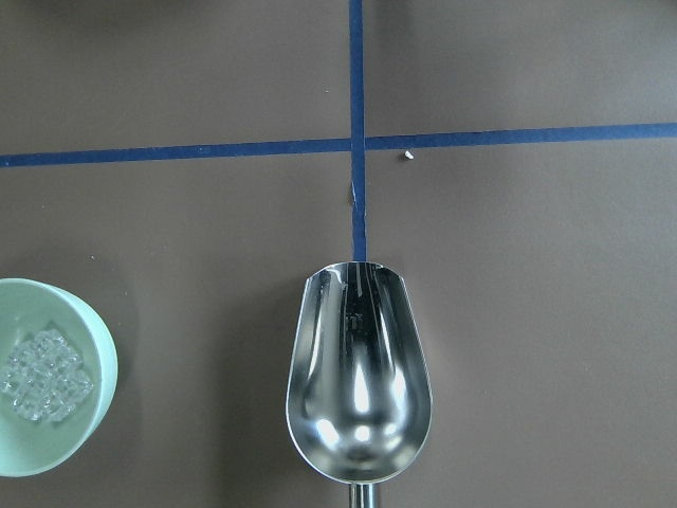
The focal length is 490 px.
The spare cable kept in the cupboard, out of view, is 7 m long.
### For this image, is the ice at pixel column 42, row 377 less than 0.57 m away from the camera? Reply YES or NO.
YES

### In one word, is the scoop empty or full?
Empty

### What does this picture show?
A shiny scoop points toward crossing blue lines on a grey-brown surface, with a pale green bowl of clear, ice-like pieces at the left.

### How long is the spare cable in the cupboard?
The spare cable is 7 m long.

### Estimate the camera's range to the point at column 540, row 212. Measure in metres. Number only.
0.356

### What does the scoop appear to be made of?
Shiny metal

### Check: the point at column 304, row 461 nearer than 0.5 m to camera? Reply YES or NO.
YES

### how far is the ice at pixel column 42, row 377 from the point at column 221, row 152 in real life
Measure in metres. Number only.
0.224

